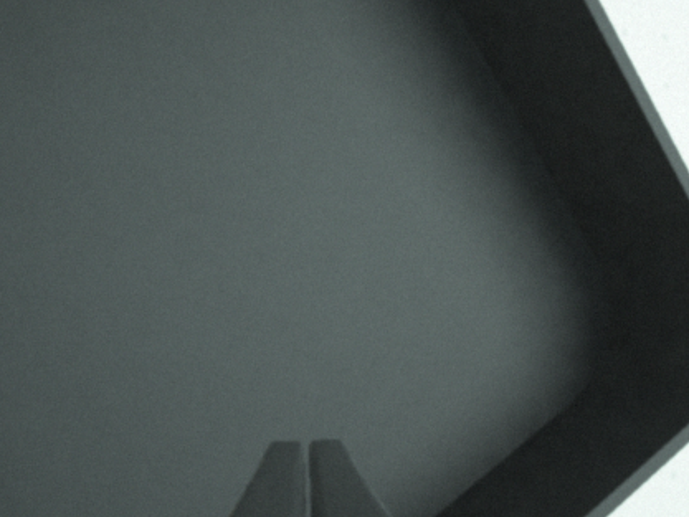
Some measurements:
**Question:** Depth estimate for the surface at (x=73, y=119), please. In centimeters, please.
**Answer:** I'd say 29.8 centimeters.

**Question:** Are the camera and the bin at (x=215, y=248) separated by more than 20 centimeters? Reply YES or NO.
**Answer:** YES.

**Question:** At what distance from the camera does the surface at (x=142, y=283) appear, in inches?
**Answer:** 12.0 inches from the camera.

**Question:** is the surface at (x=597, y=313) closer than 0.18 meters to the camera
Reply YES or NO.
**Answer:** NO.

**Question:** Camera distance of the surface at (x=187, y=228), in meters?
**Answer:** The depth is 0.310 meters.

